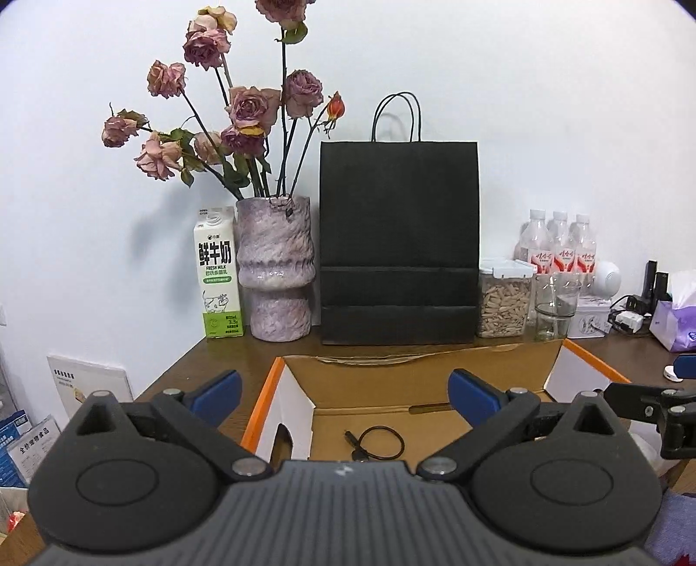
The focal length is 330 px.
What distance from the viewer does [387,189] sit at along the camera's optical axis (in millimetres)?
482

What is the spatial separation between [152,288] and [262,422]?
23.60 inches

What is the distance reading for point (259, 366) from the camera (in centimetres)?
45.9

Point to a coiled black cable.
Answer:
(376, 442)

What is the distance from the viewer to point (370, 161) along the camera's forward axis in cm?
47.6

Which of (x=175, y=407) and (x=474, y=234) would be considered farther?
(x=474, y=234)

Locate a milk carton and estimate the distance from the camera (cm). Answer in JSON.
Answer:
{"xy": [219, 278], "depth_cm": 54.0}

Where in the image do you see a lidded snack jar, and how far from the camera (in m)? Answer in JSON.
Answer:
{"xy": [505, 300], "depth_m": 0.503}

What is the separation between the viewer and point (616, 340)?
17.69 inches

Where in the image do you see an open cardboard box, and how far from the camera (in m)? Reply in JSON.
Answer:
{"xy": [374, 383], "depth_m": 0.329}

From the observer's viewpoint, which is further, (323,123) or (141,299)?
(141,299)

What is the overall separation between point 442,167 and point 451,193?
0.04 m

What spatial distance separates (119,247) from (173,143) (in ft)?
1.34

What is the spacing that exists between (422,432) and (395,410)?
0.145 feet

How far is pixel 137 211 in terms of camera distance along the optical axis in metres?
0.62

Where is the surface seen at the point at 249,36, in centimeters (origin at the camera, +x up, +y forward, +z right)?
(54.5, 51.4, -20.7)

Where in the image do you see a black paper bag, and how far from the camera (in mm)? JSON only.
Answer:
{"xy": [398, 243], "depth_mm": 496}

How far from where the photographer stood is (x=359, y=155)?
0.48 metres

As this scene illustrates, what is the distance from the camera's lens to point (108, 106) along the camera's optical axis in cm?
56.0

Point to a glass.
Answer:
[555,306]

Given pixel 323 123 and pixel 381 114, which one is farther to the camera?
pixel 381 114

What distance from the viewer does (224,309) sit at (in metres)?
0.55

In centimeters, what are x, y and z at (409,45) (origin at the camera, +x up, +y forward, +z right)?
(49.4, 50.5, 12.7)
